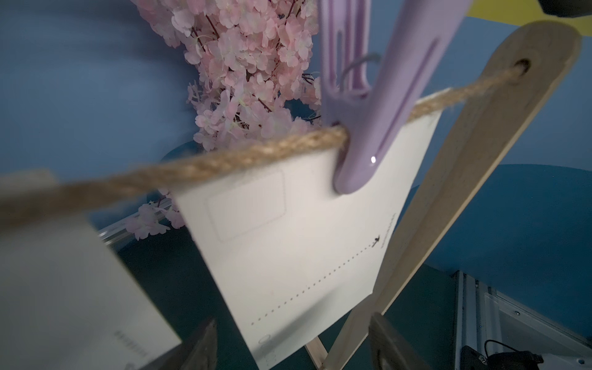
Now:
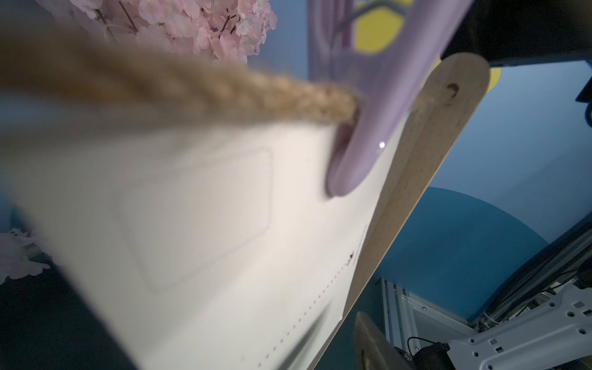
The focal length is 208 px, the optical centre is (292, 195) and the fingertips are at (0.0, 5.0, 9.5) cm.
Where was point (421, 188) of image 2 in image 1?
[478, 177]
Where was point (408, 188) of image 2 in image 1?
[463, 177]
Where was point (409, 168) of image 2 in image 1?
[463, 157]
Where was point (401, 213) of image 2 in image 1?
[454, 202]
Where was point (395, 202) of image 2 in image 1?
[447, 191]
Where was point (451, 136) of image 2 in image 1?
[517, 120]
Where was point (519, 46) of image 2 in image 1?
out of view
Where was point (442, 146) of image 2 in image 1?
[505, 132]
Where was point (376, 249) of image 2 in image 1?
[425, 237]
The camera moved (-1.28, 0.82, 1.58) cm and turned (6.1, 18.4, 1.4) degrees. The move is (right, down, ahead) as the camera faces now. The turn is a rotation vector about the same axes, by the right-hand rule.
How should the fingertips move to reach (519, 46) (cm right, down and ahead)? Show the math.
In image 1: out of view, so can't triangulate
Estimated depth ~ 9.7 cm
Right of the camera ~ 10.5 cm
Down from the camera ~ -6.6 cm
Offset = (right, down, depth) - fingertips = (10.5, -6.6, 9.7) - (0.0, 5.0, 9.5) = (10.5, -11.6, 0.2) cm
If I closed now, would that point be between the fingertips? no
